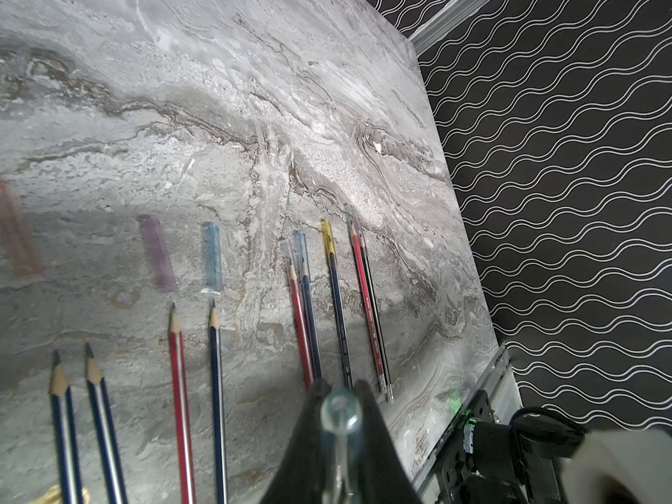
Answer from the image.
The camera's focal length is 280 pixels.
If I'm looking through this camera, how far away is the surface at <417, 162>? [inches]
approximately 20.6 in

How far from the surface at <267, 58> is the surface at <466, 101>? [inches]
approximately 21.2 in

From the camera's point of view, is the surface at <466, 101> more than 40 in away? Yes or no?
no

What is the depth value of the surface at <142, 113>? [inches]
approximately 7.9 in

